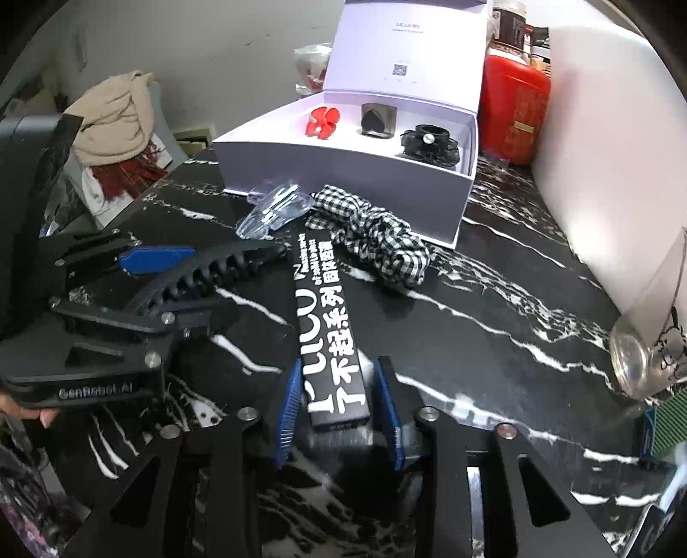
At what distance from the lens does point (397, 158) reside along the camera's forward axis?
149 mm

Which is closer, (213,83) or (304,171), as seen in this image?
(304,171)

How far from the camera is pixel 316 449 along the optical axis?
0.352ft

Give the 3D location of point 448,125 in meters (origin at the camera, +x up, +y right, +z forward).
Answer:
(0.224, 0.147, 0.281)

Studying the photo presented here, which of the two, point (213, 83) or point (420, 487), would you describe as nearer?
point (420, 487)

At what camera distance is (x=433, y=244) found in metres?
0.185

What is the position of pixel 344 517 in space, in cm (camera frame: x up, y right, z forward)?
(-10.0, 0.3, 8.6)

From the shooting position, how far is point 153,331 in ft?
0.312

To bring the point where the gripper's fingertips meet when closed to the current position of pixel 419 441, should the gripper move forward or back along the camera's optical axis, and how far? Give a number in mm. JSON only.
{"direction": "back", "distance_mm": 63}

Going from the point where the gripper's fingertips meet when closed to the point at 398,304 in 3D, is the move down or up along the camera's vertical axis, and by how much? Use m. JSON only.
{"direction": "up", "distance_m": 0.030}

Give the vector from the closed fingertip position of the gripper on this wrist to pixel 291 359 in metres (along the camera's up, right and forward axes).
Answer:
(0.001, -0.026, 0.007)

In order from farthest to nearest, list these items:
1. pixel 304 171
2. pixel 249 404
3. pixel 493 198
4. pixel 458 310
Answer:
pixel 493 198
pixel 304 171
pixel 458 310
pixel 249 404

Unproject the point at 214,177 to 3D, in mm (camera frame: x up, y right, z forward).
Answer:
(138, -148, 270)

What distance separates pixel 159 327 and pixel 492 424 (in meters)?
0.168

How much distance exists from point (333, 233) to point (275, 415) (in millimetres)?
128

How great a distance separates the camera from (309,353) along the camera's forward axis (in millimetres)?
114

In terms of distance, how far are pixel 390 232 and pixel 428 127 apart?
24.2 centimetres

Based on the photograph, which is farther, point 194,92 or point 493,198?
point 194,92

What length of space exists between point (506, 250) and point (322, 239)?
146 millimetres

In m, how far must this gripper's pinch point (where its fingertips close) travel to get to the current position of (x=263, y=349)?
0.044

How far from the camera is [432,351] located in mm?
135

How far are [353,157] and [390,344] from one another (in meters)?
0.122

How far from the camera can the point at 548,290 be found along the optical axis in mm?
155

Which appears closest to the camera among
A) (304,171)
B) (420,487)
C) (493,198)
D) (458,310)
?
(420,487)

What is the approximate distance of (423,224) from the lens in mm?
179

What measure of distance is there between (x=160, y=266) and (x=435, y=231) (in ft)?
0.645

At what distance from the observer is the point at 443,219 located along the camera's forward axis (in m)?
0.167
